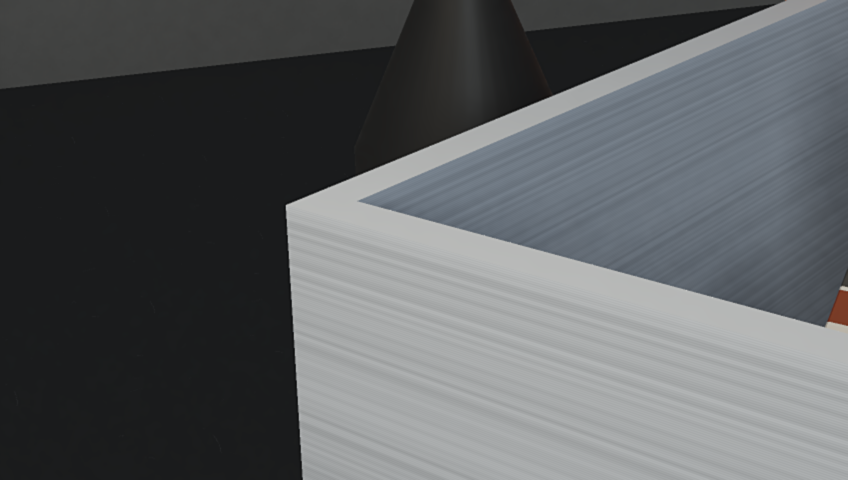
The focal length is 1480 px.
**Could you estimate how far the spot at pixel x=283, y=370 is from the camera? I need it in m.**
2.253 m.

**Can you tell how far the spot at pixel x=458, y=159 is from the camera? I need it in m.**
0.395 m.

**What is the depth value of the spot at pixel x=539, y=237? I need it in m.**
0.435 m.

